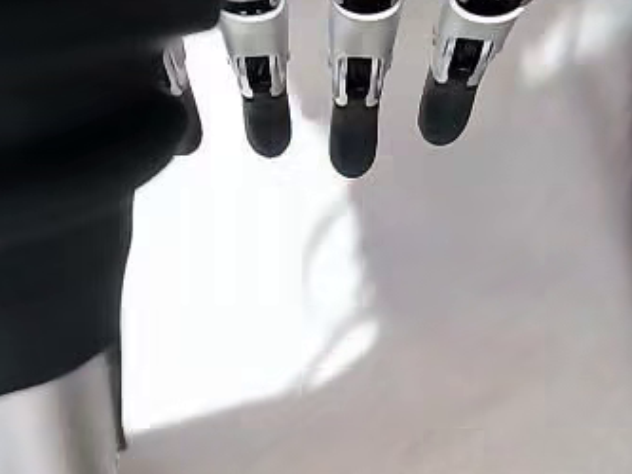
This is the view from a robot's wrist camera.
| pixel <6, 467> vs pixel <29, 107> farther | Pixel <6, 467> |
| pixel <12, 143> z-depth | 6.8 centimeters |
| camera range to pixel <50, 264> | 7.7 centimeters |
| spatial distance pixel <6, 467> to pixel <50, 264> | 3.9 centimeters |
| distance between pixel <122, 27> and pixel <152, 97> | 1.1 centimeters |
